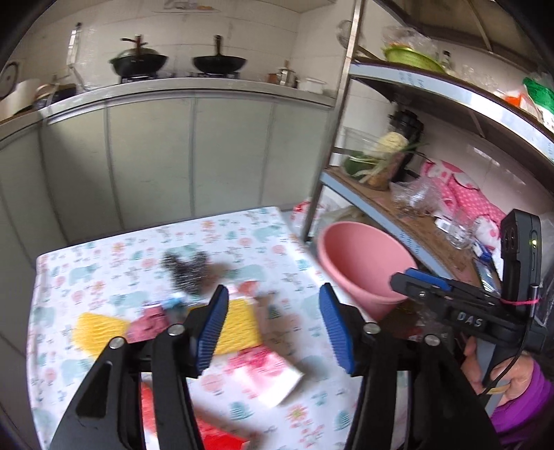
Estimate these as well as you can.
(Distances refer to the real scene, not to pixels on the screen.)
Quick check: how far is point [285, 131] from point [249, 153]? 0.228 m
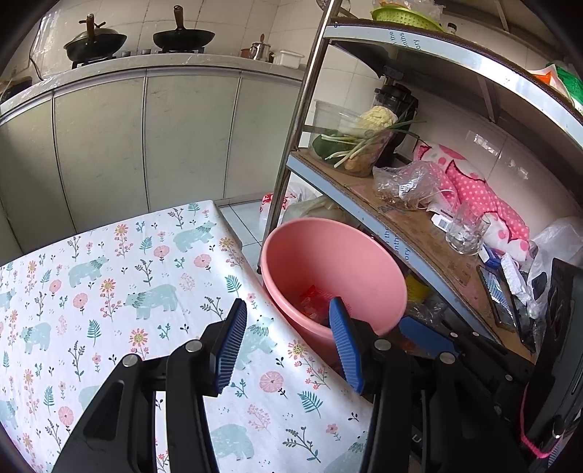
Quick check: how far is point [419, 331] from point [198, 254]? 0.263 m
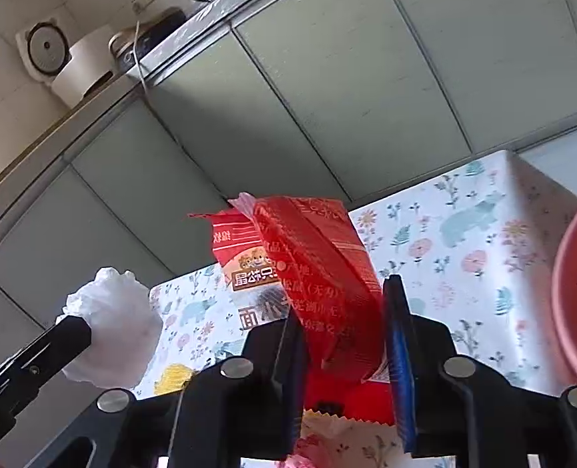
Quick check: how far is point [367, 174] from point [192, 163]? 0.549 m
